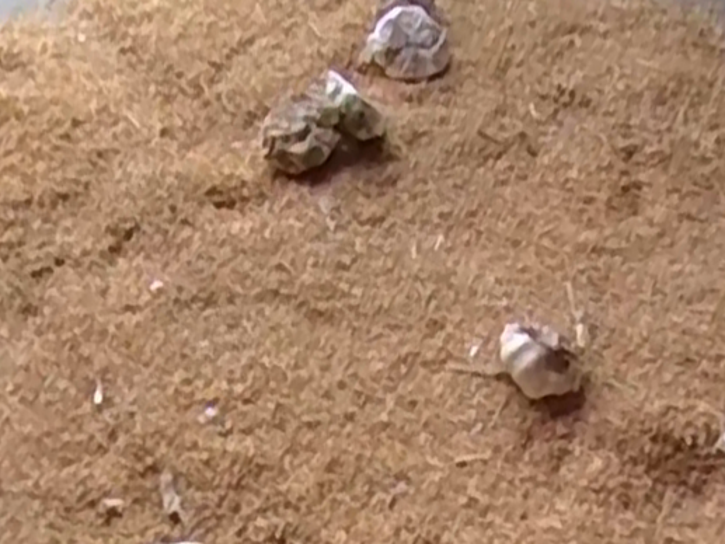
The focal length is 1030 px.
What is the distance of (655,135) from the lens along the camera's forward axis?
993 mm

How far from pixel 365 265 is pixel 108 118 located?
29.9 cm

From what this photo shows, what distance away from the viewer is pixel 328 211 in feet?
3.012

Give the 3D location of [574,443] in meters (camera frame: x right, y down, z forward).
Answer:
(0.157, 0.128, 0.764)

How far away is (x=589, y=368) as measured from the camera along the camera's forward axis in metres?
0.813

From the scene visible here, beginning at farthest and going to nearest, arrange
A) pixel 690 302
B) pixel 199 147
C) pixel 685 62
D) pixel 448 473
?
pixel 685 62 > pixel 199 147 > pixel 690 302 > pixel 448 473

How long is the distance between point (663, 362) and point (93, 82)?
60.9 cm

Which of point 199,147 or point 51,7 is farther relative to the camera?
point 51,7

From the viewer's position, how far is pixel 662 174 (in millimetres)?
969

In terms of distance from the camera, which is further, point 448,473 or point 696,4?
point 696,4

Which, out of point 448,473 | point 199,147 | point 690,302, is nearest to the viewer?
point 448,473

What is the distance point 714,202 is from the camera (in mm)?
960

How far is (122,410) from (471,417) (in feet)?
0.872

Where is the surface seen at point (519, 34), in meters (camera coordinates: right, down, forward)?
(0.165, -0.249, 1.079)

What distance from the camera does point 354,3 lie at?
3.549 feet

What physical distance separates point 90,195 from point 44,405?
21.0 centimetres

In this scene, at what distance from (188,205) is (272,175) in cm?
8.4

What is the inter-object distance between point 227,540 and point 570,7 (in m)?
0.698

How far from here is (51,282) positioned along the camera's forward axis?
86.9 centimetres

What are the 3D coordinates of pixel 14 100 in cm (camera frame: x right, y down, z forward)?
(-33.5, -16.6, 100.7)

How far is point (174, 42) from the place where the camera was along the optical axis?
1056 mm

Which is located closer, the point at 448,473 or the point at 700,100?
the point at 448,473

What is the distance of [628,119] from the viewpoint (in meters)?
0.999
